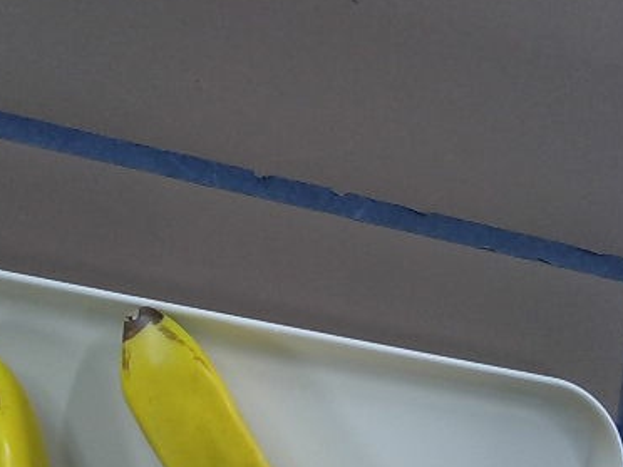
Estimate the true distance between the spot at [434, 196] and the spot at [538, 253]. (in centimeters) approx 4.9cm
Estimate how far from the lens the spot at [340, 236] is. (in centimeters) It's about 30.3cm away.
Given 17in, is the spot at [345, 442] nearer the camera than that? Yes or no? yes
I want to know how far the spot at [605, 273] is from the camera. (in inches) I'd estimate 12.5in.
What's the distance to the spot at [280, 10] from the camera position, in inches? That's 12.3in.
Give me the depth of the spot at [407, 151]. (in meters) Looks like 0.312m.
